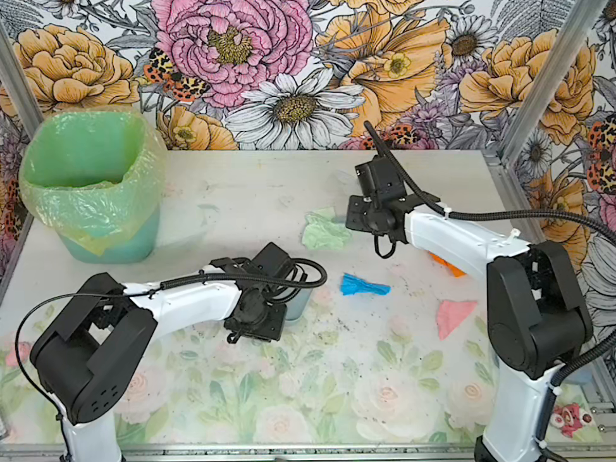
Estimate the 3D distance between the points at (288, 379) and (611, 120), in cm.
78.9
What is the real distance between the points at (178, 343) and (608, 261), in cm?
84.9
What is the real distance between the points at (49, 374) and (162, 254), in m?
0.554
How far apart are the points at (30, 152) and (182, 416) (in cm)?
54.1
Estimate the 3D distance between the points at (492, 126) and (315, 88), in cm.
48.2
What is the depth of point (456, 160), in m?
1.249
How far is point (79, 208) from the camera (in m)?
0.809
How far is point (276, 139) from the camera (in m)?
1.242
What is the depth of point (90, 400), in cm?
47.4
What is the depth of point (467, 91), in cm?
114.0
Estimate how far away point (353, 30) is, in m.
1.011
